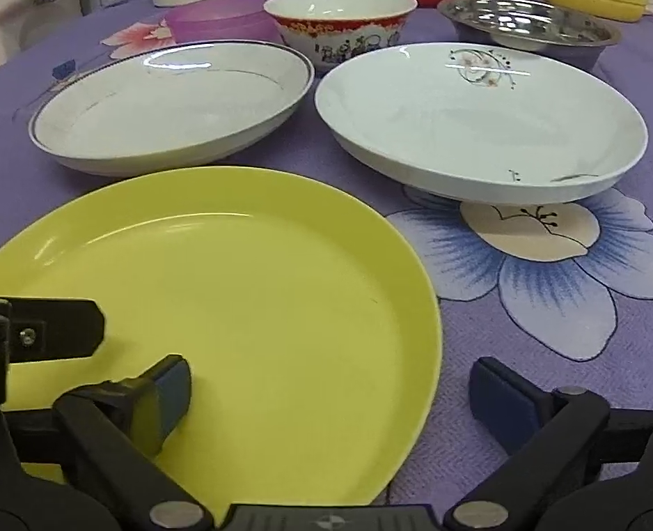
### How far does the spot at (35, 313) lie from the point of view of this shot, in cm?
12.9cm

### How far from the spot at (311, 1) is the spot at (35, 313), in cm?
34.6cm

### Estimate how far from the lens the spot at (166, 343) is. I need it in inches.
6.9in

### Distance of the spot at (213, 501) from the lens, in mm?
129mm

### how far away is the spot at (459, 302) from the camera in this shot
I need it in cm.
18.8cm

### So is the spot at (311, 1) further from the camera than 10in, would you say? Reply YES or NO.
YES

